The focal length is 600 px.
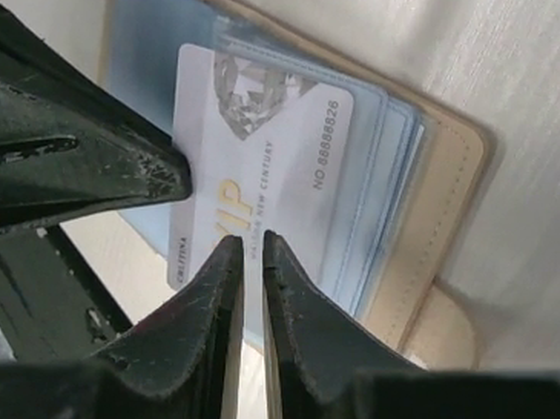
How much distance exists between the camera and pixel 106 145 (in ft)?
0.568

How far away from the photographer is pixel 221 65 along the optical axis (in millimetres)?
170

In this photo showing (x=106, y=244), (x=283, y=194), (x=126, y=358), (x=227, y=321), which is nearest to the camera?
(x=126, y=358)

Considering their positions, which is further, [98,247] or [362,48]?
[98,247]

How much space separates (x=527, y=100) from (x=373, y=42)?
0.041m

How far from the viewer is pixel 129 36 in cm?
21.7

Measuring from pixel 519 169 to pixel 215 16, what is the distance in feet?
0.324

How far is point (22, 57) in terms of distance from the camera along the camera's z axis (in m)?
0.169

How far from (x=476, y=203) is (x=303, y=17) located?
0.222ft

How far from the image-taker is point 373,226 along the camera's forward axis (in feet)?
0.514

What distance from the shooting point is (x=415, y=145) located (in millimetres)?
143

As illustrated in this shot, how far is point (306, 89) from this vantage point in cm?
15.7

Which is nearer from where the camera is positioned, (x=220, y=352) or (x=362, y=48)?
(x=220, y=352)

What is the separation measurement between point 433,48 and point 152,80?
112 millimetres

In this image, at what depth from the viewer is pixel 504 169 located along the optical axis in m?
0.130

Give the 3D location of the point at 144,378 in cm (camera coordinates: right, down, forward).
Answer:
(-1.5, 1.9, 6.9)

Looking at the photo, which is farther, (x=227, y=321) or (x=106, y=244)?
(x=106, y=244)

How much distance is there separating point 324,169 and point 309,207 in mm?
13

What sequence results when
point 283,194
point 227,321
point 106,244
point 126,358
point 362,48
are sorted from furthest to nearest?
point 106,244, point 283,194, point 362,48, point 227,321, point 126,358

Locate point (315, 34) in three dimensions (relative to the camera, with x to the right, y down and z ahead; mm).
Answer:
(9, -47, 159)

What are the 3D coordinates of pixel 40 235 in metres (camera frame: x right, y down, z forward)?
(-0.132, 0.014, 0.331)

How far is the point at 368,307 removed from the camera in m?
0.165
